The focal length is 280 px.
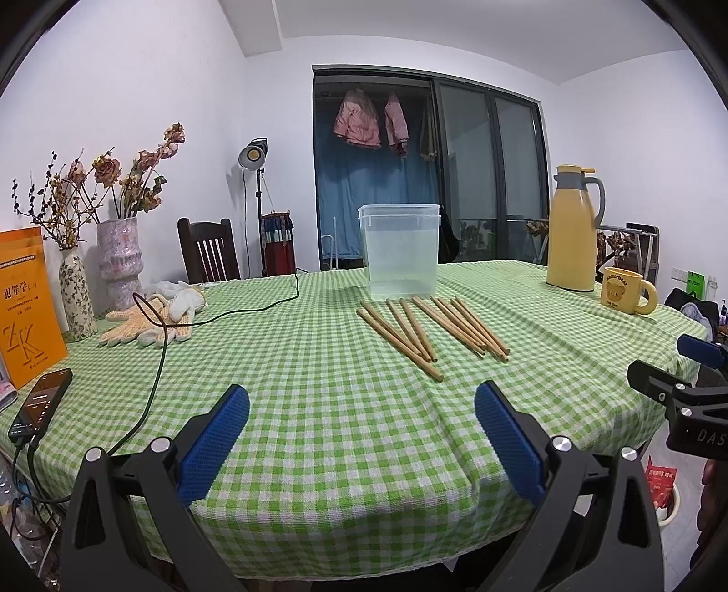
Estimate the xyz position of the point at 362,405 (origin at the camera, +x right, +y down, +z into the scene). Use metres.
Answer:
(0.001, 0.080, 0.218)

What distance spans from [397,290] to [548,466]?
0.468 meters

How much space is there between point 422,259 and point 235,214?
1.700 metres

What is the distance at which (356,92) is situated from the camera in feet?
7.601

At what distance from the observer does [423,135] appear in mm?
2795

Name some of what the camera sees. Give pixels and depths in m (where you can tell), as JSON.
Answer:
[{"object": "phone", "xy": [43, 401]}, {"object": "orange book", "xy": [25, 300]}, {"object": "green checked tablecloth", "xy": [318, 387], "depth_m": 0.245}, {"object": "black cable", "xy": [159, 364]}, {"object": "clear plastic container", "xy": [399, 251]}]

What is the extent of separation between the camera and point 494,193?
2.295 m

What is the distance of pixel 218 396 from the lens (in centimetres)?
22.7

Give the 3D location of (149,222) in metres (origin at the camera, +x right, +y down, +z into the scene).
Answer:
(-0.764, -0.304, 0.760)

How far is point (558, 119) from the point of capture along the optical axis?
199.0 centimetres

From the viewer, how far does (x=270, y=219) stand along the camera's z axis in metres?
1.754

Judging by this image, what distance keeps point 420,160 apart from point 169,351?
3.515 meters

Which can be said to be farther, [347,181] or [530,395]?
[347,181]

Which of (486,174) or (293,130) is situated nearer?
(293,130)

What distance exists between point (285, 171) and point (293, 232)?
480 millimetres

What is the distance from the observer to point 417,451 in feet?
0.533

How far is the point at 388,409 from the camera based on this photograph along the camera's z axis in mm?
210

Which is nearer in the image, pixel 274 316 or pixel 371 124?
pixel 274 316
